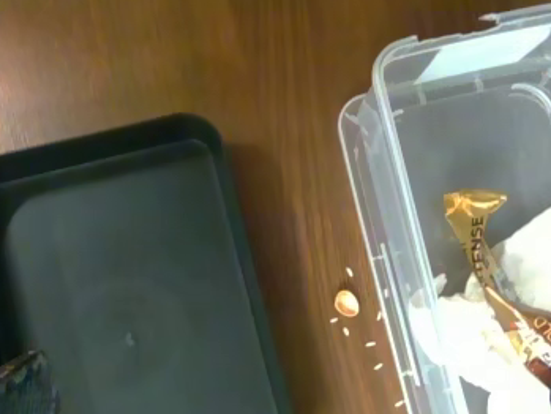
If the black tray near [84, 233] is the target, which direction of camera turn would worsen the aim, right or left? right
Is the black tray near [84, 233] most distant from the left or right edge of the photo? right
